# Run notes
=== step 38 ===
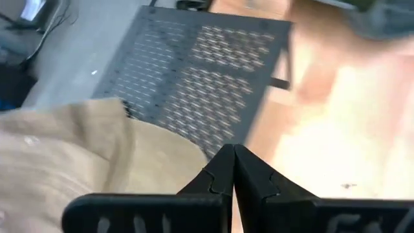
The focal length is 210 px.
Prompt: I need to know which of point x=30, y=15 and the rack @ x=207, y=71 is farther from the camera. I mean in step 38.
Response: point x=30, y=15

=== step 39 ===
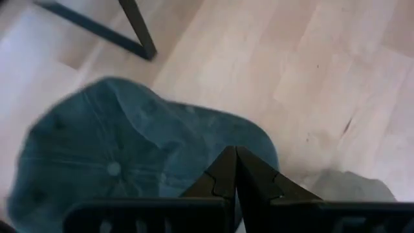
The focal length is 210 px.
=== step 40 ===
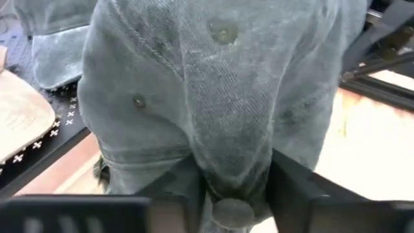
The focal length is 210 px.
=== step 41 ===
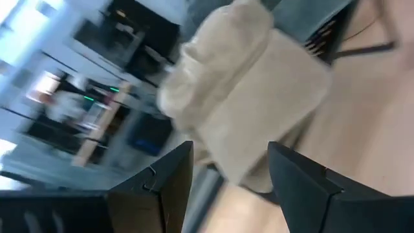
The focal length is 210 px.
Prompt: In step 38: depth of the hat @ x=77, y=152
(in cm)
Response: 23.2 centimeters

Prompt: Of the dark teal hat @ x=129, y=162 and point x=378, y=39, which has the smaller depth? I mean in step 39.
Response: the dark teal hat @ x=129, y=162

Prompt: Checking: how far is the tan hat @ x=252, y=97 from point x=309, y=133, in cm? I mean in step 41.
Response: 23.5 centimeters

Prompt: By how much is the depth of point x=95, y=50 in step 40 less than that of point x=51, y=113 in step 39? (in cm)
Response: 13.0 centimeters

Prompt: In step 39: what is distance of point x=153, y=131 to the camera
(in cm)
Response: 20.1 centimeters

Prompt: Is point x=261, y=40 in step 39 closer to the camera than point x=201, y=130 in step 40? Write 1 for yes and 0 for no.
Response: 0

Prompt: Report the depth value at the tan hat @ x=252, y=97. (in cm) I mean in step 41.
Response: 20.8 centimeters

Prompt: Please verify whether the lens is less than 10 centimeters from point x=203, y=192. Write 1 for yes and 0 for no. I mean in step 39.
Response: 1

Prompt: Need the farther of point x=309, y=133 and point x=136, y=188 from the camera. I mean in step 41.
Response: point x=309, y=133

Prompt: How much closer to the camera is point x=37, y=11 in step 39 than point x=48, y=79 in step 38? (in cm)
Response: 178.1 centimeters

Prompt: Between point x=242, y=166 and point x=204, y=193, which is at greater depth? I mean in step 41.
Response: point x=204, y=193

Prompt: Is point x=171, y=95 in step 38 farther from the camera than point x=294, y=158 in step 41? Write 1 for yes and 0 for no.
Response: 1

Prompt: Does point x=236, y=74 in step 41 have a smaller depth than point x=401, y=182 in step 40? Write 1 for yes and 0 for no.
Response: 1

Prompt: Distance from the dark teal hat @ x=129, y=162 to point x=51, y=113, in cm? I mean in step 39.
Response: 9.7 centimeters

